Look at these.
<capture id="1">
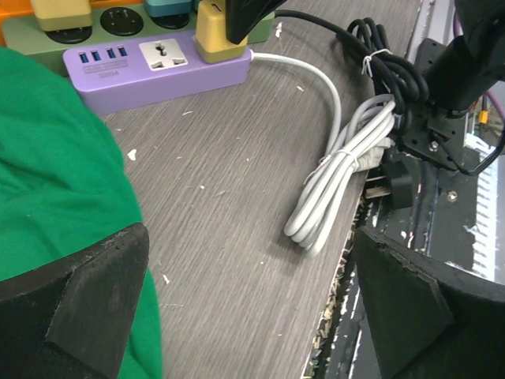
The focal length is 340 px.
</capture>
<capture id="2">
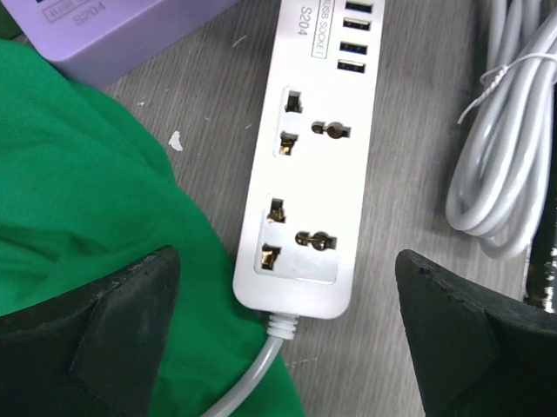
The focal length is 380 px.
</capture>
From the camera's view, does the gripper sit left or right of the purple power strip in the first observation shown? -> Right
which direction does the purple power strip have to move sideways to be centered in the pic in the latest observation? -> Right
